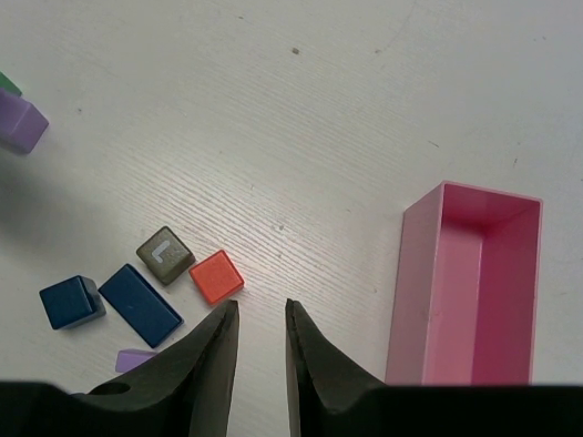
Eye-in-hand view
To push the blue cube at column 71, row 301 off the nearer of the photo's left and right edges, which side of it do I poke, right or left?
Right.

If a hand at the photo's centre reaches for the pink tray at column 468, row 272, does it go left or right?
Right.

